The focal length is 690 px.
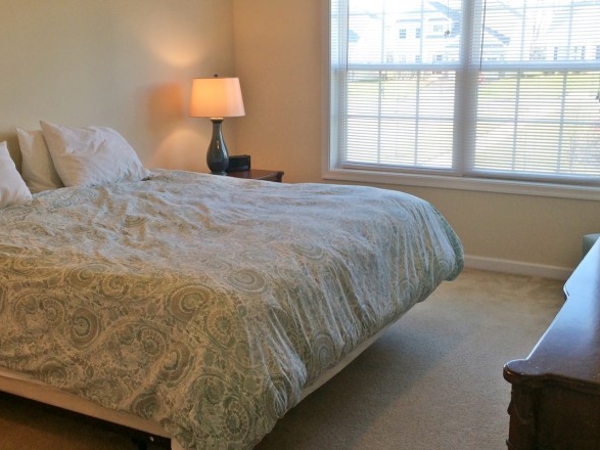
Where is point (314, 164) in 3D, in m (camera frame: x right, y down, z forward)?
(0.11, -0.46, 5.21)

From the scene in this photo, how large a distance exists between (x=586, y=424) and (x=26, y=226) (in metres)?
2.34

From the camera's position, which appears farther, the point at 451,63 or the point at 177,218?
the point at 451,63

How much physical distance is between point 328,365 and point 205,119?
3092 mm

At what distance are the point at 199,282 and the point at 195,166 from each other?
304 centimetres

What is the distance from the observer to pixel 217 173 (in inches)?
186

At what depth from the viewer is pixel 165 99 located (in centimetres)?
469

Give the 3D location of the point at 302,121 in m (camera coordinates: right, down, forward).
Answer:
(0.01, -0.78, 5.16)

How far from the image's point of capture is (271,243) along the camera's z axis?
8.47ft

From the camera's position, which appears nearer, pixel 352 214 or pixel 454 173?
pixel 352 214

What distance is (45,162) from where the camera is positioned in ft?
11.9

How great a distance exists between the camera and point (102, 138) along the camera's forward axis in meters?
3.85

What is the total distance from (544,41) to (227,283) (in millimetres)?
3035

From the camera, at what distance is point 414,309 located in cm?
392

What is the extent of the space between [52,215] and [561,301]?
2831mm

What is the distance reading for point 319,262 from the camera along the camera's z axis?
250 cm

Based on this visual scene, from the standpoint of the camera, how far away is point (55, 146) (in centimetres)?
363

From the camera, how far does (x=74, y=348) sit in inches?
86.0

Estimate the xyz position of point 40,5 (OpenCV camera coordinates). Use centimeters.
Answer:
(-141, -119, 372)

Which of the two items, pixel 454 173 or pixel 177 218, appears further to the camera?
pixel 454 173

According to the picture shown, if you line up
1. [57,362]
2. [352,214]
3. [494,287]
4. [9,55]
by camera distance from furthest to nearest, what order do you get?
[494,287] > [9,55] > [352,214] > [57,362]

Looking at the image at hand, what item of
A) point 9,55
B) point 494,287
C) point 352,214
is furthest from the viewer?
point 494,287

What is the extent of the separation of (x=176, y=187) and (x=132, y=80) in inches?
41.6
